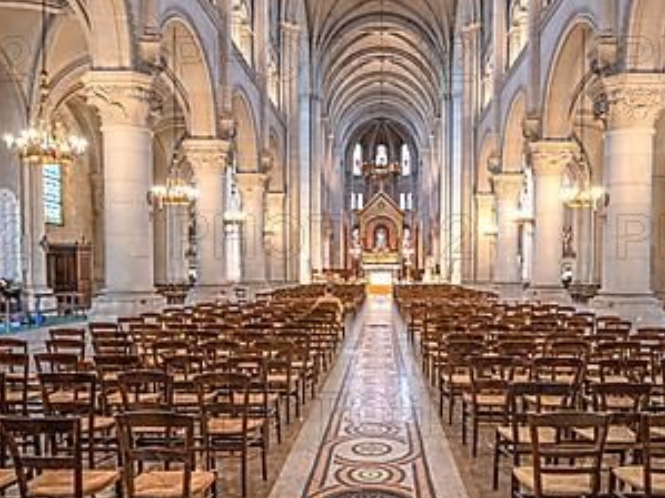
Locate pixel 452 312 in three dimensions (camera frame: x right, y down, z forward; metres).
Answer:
(2.19, 1.16, 12.15)

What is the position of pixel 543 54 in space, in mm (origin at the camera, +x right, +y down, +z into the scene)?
(5829, -5299, 18698)

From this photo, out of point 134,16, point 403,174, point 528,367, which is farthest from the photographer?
point 403,174

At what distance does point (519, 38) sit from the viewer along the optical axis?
23.5 m

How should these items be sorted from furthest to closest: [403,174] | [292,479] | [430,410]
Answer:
[403,174] → [430,410] → [292,479]

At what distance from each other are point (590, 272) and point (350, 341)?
1383 cm

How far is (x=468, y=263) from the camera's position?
31910mm

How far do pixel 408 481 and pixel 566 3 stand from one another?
48.3 feet

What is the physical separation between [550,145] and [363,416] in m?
13.2

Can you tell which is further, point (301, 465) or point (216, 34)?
point (216, 34)

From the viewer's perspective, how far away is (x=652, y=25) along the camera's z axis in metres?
12.2

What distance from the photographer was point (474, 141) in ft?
103

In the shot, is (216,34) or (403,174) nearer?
(216,34)

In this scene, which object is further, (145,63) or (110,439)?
(145,63)

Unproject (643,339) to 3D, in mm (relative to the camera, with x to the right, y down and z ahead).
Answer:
(3954, 1145, 8289)

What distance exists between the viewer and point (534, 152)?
18817 mm

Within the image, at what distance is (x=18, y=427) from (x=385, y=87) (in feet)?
182

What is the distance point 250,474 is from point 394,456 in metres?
1.30

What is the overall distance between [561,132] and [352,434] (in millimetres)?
14356

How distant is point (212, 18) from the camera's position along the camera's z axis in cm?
1956

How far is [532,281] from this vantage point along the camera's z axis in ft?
63.4

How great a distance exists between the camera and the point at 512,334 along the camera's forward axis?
8351 mm

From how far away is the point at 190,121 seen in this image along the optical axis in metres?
20.0
